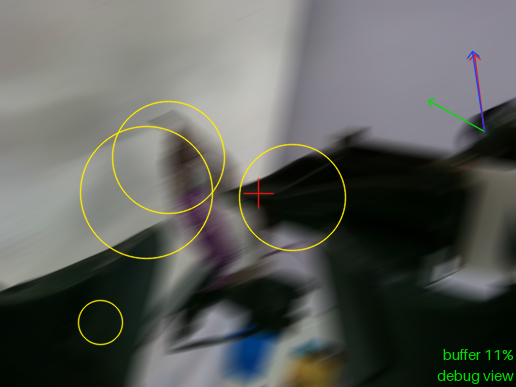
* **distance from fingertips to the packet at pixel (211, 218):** 2 centimeters
